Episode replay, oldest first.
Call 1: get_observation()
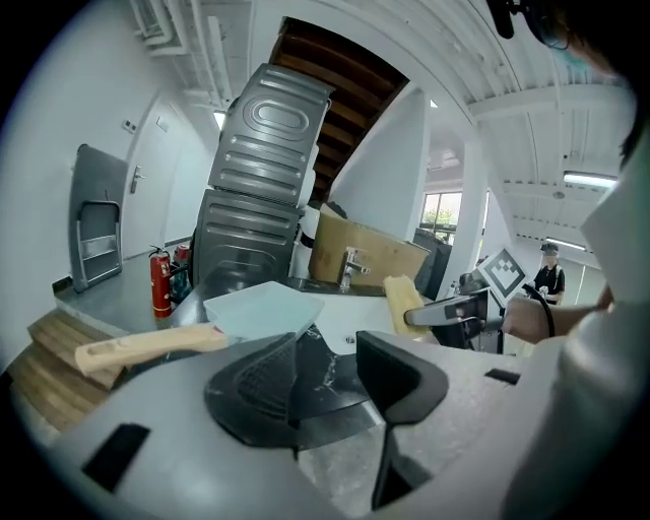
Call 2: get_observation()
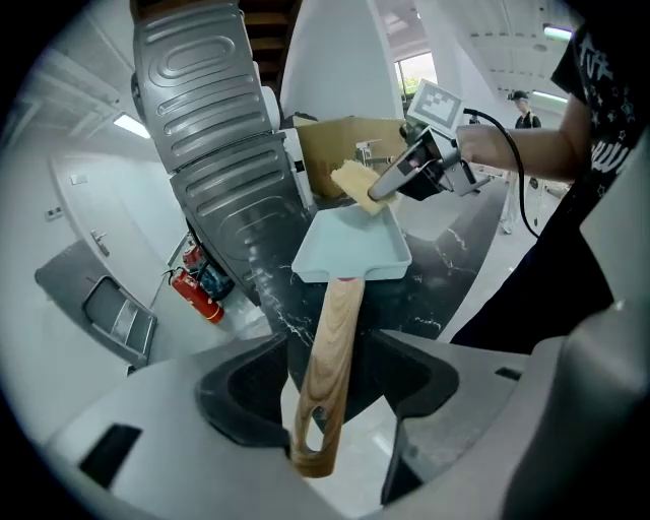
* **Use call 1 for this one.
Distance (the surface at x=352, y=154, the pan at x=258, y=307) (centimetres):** 226.7
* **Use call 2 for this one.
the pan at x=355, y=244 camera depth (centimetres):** 28.5
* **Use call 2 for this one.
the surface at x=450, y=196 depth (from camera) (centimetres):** 37.7
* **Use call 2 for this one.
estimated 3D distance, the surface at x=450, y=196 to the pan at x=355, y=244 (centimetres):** 37.5
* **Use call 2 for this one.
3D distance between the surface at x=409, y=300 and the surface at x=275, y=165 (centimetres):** 72.6
